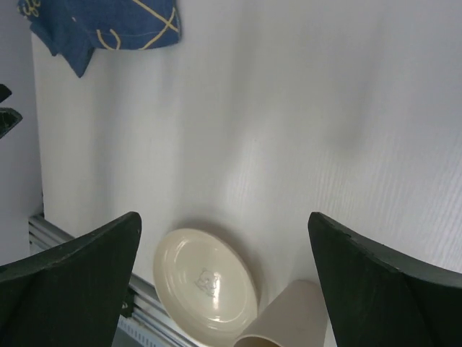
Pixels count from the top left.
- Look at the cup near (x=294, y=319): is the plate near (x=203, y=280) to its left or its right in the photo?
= left
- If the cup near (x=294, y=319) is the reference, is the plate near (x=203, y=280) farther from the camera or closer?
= farther
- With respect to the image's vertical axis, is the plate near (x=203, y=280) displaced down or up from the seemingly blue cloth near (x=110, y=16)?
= down
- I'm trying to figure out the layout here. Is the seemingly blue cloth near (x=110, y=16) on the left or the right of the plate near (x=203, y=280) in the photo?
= left
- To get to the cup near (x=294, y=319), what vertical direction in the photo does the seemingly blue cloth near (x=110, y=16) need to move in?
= down
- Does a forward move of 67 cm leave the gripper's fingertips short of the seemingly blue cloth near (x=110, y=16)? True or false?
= False.
